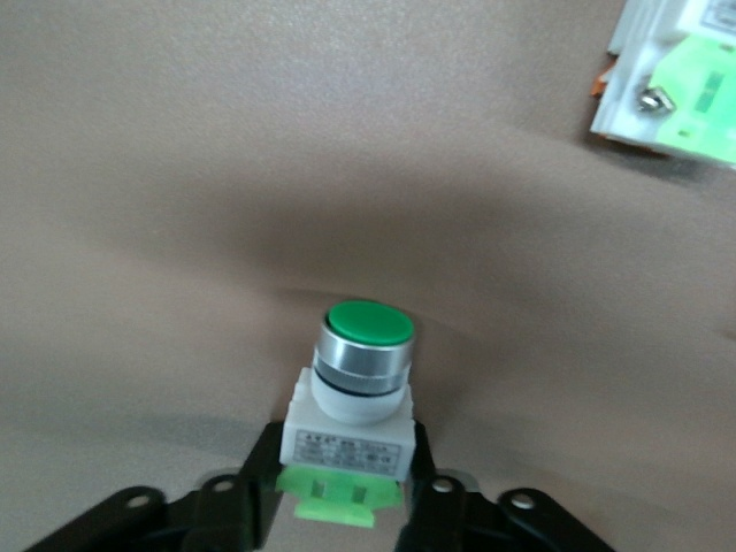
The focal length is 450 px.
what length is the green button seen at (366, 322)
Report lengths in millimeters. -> 26 mm.
